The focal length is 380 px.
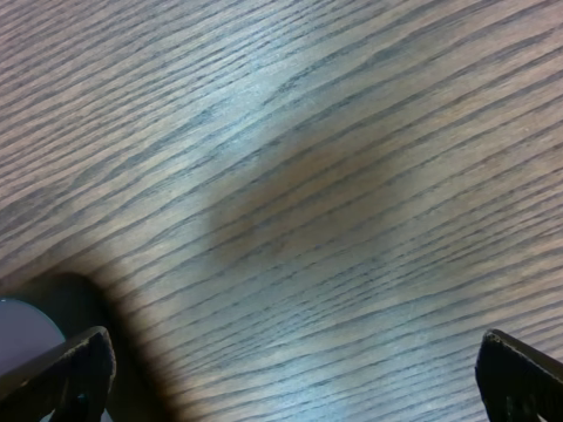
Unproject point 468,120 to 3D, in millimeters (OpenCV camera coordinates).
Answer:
(84, -41, 168)

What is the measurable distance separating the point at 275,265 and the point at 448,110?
0.108m

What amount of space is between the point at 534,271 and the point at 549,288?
0.042ft

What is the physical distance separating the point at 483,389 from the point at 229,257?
0.124m

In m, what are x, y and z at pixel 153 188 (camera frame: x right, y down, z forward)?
(-0.060, -0.011, 0.182)

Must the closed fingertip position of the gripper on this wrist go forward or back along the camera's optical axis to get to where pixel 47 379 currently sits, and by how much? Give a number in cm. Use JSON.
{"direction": "back", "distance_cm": 2.2}

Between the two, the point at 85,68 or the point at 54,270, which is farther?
the point at 54,270

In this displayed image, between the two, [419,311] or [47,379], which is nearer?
[47,379]

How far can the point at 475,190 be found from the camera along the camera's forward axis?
17.4 centimetres

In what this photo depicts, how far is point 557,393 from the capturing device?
0.216 feet

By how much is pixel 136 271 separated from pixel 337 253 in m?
0.100

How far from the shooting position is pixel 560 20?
6.18 inches

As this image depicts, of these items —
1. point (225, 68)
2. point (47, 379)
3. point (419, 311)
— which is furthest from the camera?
point (419, 311)

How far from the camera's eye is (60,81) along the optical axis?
17.3 cm

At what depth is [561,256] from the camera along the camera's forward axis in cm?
17.9

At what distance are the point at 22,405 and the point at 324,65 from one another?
0.153 meters

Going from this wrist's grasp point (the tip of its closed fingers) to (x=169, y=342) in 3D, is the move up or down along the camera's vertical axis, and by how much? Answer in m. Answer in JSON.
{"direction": "down", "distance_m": 0.034}

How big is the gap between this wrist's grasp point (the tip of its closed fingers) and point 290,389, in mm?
122

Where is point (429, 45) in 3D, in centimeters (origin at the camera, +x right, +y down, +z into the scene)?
(6.4, -7.2, 16.2)

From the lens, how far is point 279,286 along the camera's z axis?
189mm

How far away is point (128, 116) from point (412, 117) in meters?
0.129

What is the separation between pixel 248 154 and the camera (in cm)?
17.6

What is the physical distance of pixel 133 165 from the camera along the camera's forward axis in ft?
0.590

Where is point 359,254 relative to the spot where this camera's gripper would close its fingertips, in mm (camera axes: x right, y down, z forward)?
(35, -13, 89)

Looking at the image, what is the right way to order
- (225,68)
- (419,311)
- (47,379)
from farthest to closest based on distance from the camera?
(419,311)
(225,68)
(47,379)

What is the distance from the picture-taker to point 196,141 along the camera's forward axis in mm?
176

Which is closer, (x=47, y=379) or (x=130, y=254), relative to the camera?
(x=47, y=379)
